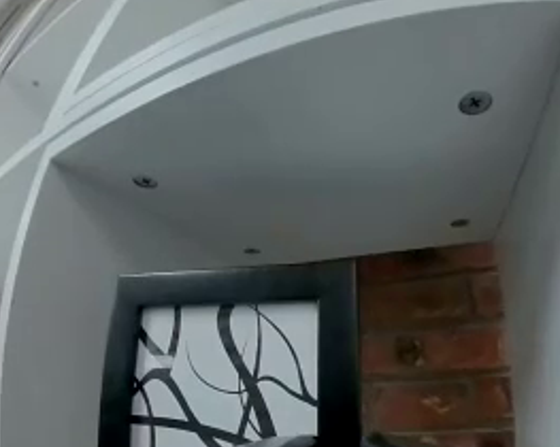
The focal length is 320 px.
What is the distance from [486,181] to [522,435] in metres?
0.19

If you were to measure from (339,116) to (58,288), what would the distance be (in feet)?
0.56

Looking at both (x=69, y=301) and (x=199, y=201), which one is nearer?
(x=69, y=301)

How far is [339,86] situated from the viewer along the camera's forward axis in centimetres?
12.4

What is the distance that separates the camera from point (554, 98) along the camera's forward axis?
10.1 centimetres

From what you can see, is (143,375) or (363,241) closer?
(143,375)

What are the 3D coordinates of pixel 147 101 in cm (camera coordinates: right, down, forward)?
(-5.8, -5.4, 13.8)

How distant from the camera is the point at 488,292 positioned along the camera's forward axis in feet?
0.98

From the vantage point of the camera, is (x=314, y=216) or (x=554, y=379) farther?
(x=314, y=216)

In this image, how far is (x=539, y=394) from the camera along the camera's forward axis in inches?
5.34

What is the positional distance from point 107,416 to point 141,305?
5.6 cm

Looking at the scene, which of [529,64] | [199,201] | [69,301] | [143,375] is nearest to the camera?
[529,64]

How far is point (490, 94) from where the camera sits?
114 millimetres

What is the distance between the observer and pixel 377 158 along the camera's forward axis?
0.16m

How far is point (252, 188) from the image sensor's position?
0.20 m

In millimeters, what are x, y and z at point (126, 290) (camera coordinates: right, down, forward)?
(-74, 30, 149)

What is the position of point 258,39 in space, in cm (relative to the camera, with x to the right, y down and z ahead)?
(-1.0, -7.1, 12.0)

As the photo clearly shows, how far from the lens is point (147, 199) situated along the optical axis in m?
0.21

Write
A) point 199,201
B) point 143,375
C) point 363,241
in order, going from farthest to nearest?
1. point 363,241
2. point 199,201
3. point 143,375

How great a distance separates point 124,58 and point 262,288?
0.22 m

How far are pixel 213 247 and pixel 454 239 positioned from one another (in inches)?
8.35

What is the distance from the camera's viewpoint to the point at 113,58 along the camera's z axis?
22.6 cm

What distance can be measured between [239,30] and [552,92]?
0.429ft
